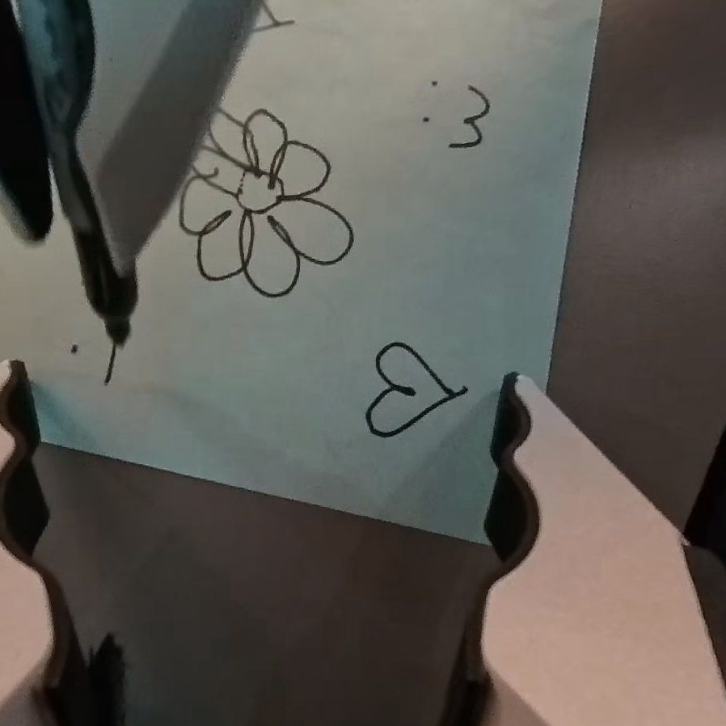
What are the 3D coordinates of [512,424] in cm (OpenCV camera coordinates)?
(2.7, 1.3, 12.7)

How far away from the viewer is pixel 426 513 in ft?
0.48

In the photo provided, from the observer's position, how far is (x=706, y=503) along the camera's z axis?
298 mm

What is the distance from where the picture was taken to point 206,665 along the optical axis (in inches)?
4.96

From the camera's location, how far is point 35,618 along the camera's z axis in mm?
68

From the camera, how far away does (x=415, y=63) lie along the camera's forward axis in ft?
0.61

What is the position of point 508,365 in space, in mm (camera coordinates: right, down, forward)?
(32, 2, 161)

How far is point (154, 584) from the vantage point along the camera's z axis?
0.426ft

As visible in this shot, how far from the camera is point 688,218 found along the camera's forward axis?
0.18 meters

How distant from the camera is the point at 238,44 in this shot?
0.285ft

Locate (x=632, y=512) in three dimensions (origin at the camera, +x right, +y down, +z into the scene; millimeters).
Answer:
(37, 22, 98)

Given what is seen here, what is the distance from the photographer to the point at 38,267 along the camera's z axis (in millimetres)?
150
